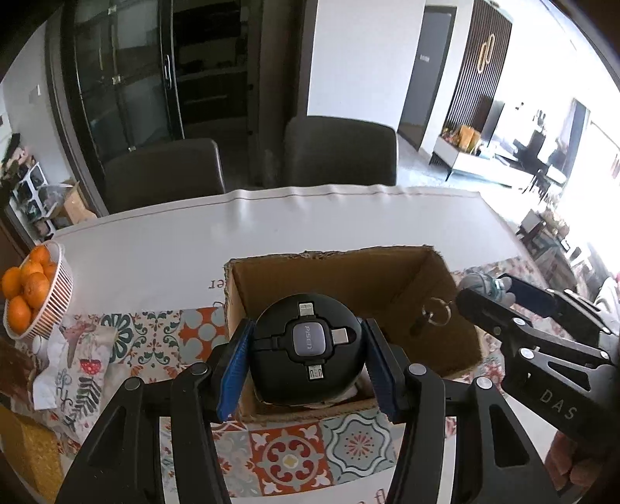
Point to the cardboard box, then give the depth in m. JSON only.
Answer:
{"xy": [387, 279], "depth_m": 0.293}

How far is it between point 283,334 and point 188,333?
29.2 centimetres

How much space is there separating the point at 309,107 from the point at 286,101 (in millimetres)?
228

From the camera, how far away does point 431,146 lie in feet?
7.564

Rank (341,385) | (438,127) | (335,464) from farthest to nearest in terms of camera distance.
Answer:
(438,127), (335,464), (341,385)

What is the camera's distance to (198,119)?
8.244 ft

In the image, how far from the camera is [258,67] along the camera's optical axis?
1.030 metres

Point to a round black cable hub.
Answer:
(308,349)

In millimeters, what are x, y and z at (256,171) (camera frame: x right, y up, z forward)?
(-361, 649, 1574)

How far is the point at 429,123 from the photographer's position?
221.0 centimetres

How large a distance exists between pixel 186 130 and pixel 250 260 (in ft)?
10.455

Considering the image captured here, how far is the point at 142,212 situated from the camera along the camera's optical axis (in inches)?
18.91

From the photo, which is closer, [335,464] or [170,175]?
[335,464]

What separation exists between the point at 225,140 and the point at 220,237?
7.600 ft

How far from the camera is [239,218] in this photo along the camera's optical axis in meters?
0.482

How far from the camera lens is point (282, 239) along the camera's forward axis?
45.4cm

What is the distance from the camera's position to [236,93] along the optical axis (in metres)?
2.372

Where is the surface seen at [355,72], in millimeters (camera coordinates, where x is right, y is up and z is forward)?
(259, 1025, 957)

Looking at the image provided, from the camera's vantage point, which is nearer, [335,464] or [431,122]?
[335,464]
